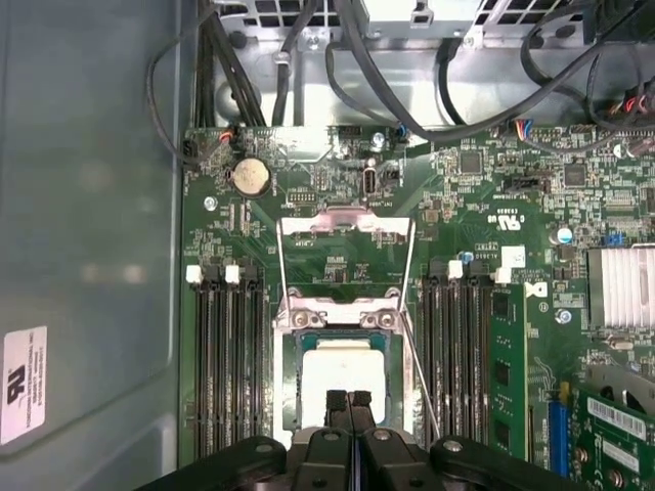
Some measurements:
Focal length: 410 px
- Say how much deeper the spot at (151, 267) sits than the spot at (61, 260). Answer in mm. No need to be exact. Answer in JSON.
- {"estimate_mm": 68}
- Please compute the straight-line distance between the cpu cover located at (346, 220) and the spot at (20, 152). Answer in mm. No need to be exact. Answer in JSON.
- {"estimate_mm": 149}
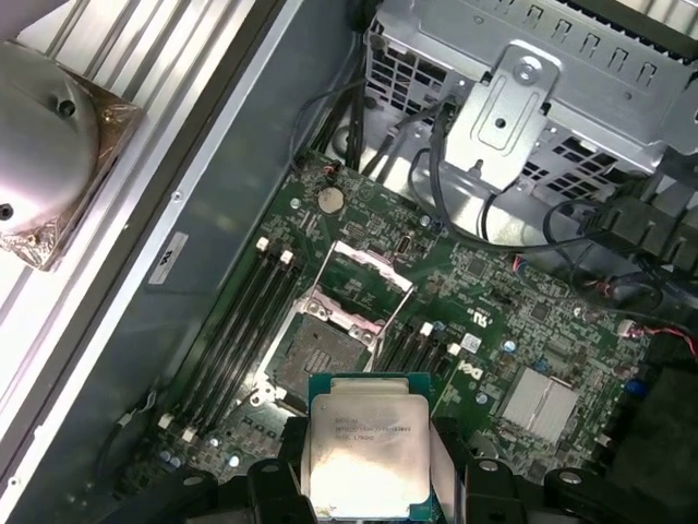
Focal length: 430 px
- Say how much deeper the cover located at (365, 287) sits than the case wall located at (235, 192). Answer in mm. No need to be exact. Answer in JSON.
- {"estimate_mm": 73}
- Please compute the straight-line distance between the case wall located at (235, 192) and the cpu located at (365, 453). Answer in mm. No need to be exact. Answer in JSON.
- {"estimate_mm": 169}
